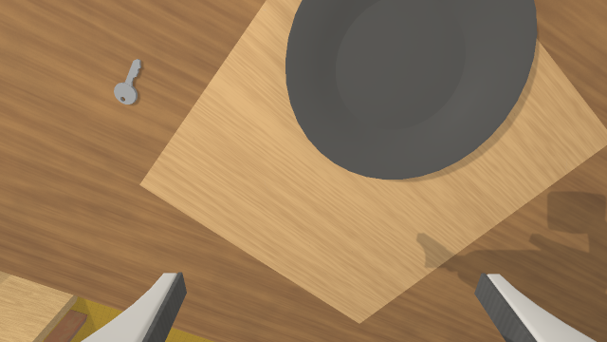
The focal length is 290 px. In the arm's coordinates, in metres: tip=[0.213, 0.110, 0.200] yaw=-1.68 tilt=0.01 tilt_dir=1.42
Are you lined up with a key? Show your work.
Key: pixel (127, 85)
Spot straight below the gripper: (316, 133)
Offset right in the image ≈ -0.161 m
Offset up in the image ≈ 0.036 m
Image right, in the arm's axes = (cos(yaw), sin(yaw)) = (cos(-1.68), sin(-1.68)) = (-0.109, -0.994)
Image up, in the arm's axes = (-sin(yaw), cos(yaw)) = (0.994, -0.109)
Move = offset right × image right + offset up × image up = -0.161 × (-0.109, -0.994) + 0.036 × (0.994, -0.109) = (0.053, 0.156) m
Goal = tip + move = (0.213, 0.110) + (0.053, 0.156) = (0.266, 0.266) m
Length of the move = √(0.053² + 0.156²) = 0.165 m
Lined up (within 0.02 m)? 0.165 ≥ 0.02, so no
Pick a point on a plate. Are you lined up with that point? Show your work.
Plate: pixel (406, 79)
Spot straight below the gripper: (316, 133)
Offset right in the image ≈ 0.074 m
Offset up in the image ≈ 0.042 m
Image right, in the arm's axes = (cos(yaw), sin(yaw)) = (cos(-1.68), sin(-1.68)) = (-0.109, -0.994)
Image up, in the arm's axes = (-sin(yaw), cos(yaw)) = (0.994, -0.109)
Move = offset right × image right + offset up × image up = 0.074 × (-0.109, -0.994) + 0.042 × (0.994, -0.109) = (0.034, -0.078) m
Goal = tip + move = (0.213, 0.110) + (0.034, -0.078) = (0.247, 0.032) m
Length of the move = √(0.034² + (-0.078)²) = 0.085 m
Lined up (within 0.02 m)? 0.085 ≥ 0.02, so no
